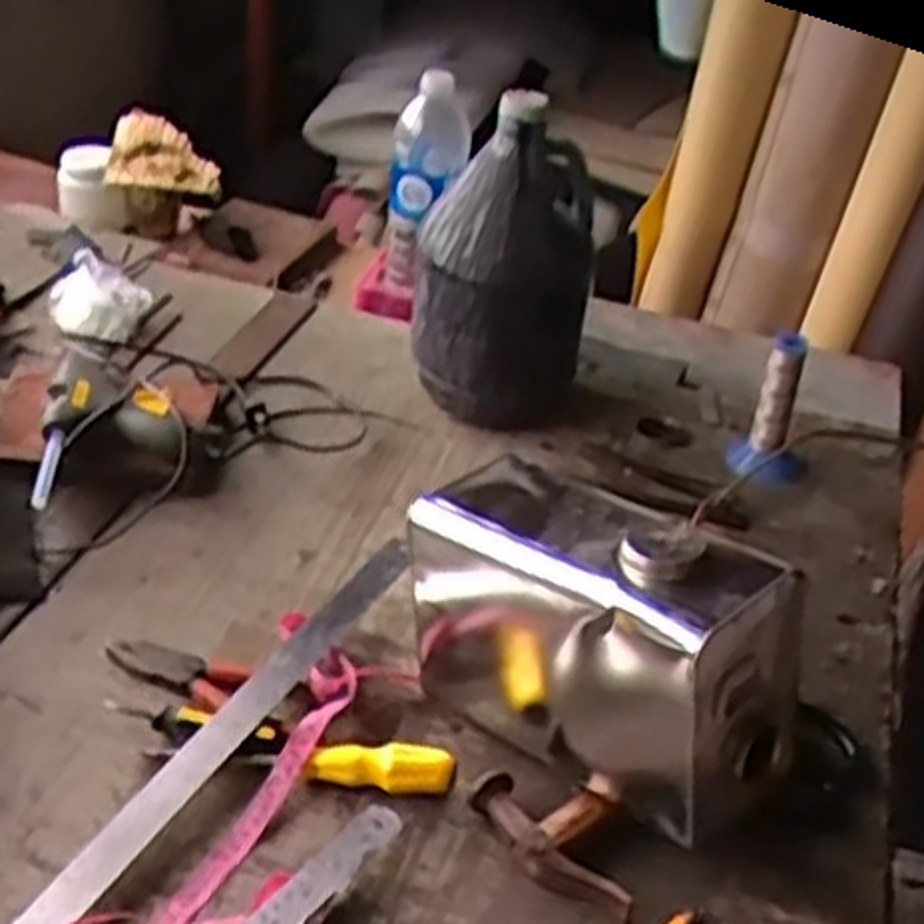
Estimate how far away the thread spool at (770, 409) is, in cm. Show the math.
Edge pixels: (801, 335), (738, 476)
Physical size ≈ 13.8 cm
Size in the image = √((801 - 738)² + (476 - 335)²) = 154 px
Focal length ≈ 1280 px
Distance from the camera = focal length · physical size / size in the image = 1280 · 13.8 / 154 = 114.7 cm
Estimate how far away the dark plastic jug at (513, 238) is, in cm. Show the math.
Edge pixels: (516, 89), (492, 429)
Physical size ≈ 30.8 cm
Size in the image = √((516 - 492)² + (429 - 89)²) = 341 px
Distance from the camera = focal length · physical size / size in the image = 1280 · 30.8 / 341 = 115.6 cm
